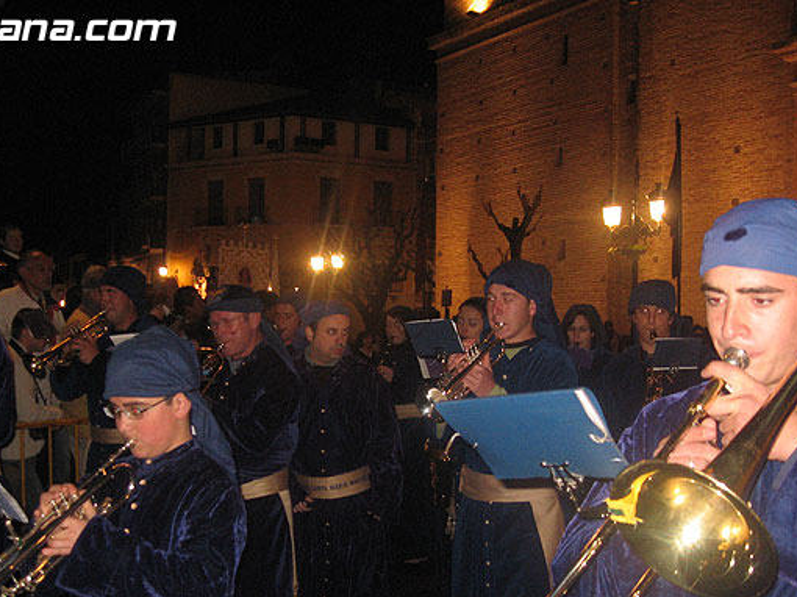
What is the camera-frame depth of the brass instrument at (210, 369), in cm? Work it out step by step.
Edge pixels: (203, 346), (205, 394)
Real size across the view: about 31.7 cm
Size in the image = sqrt((205 - 203)^2 + (394 - 346)^2) = 48 px
Focal length: about 980 px
Depth = focal length * real size / size in the image = 980 * 31.7 / 48 = 647.2 cm
